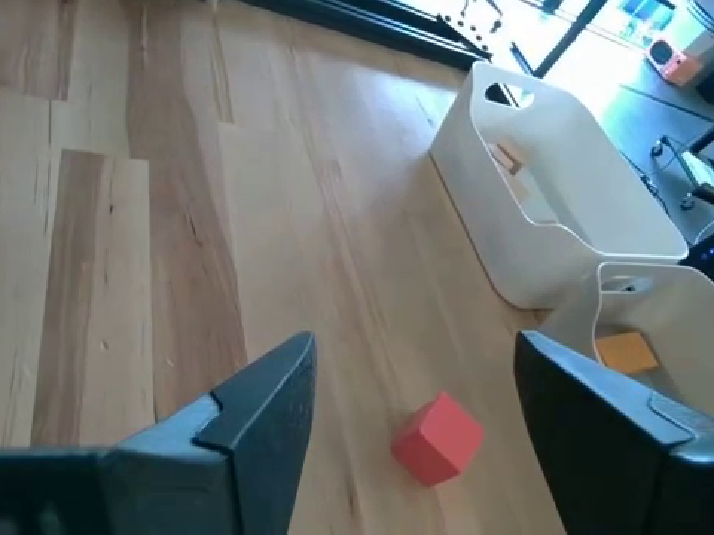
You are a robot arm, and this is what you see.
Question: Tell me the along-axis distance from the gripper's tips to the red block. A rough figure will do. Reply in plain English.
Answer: The forward distance from the fingertips along the tool axis to the red block is 9 cm.

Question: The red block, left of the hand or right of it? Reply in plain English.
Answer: To center on the red block, the arm must translate right.

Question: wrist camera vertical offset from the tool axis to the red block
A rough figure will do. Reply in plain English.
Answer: The up/down move of the end effector in its own frame that lines it up with the red block is 10 cm down.

